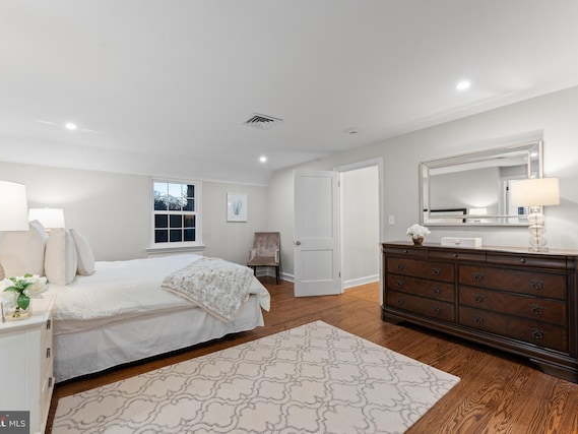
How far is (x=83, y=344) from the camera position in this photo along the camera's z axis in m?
2.12

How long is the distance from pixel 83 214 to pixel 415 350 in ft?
16.1

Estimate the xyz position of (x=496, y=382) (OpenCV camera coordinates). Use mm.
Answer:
(1564, 1252, 2117)

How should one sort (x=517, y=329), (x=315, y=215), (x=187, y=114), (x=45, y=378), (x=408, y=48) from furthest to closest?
(x=315, y=215)
(x=187, y=114)
(x=517, y=329)
(x=408, y=48)
(x=45, y=378)

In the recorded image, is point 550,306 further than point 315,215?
No

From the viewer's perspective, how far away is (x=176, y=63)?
6.68 feet

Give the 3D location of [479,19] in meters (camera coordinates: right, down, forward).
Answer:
(1.12, -1.16, 1.65)

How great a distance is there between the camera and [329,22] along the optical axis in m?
1.65

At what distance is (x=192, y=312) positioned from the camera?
8.57 ft

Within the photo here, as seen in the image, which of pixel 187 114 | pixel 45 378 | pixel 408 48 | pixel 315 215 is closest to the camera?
pixel 45 378

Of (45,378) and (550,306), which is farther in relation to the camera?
(550,306)

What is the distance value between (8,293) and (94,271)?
60.0 inches

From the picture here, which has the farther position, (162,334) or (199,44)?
(162,334)

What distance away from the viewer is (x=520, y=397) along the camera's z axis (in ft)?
6.37

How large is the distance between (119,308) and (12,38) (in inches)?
78.0

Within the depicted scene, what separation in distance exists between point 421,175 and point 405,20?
2172 millimetres

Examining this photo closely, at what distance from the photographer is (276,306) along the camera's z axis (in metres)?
3.98

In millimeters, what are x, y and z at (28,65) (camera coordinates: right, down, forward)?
(-1945, -1131, 2033)

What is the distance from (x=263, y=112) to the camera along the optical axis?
2976 mm

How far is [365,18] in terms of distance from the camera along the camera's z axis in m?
1.62

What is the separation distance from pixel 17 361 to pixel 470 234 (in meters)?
3.82

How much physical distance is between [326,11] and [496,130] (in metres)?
2.35

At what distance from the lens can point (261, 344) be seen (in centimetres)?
276
